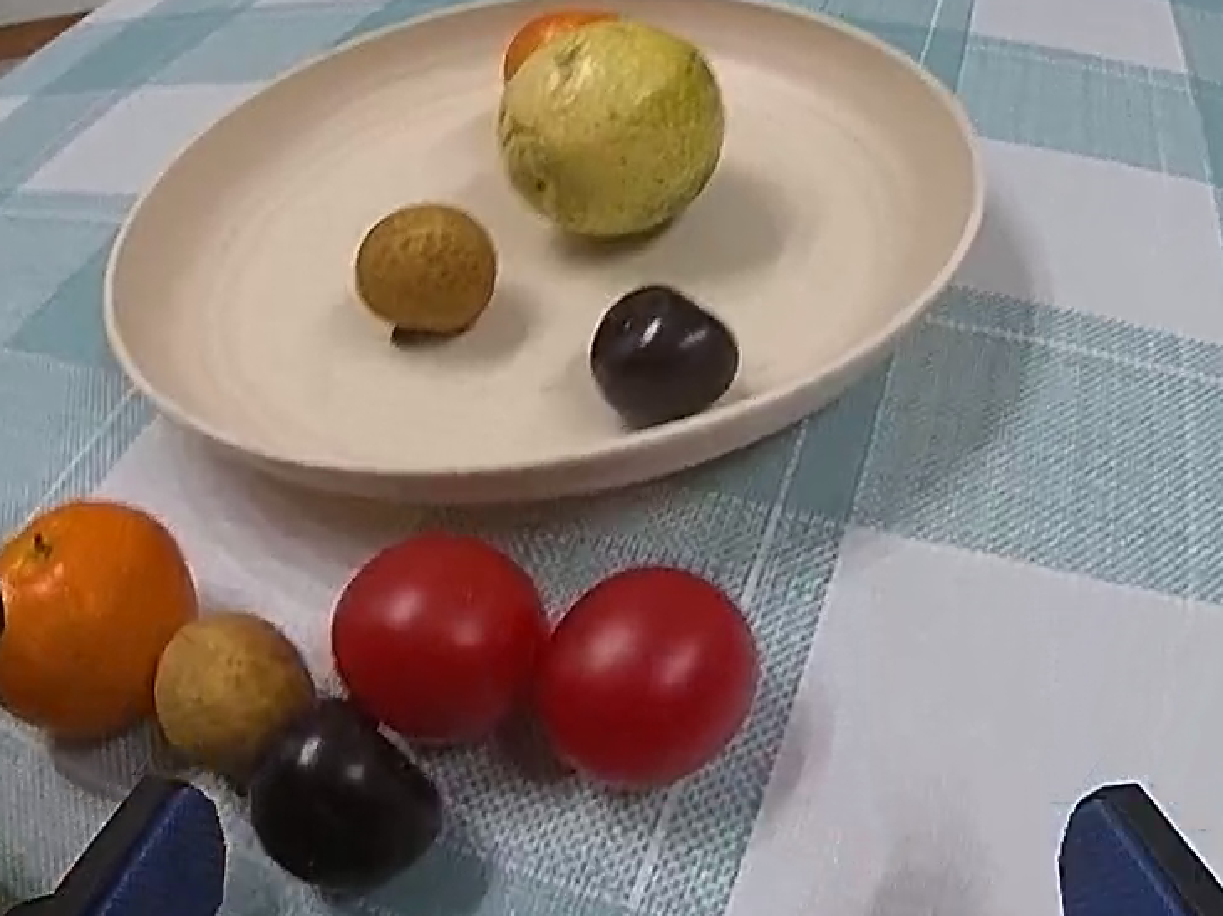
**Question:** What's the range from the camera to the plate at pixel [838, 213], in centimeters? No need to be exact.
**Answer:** 23 cm

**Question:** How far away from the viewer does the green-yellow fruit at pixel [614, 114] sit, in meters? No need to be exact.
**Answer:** 0.19 m

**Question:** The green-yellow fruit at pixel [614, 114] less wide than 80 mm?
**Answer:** Yes

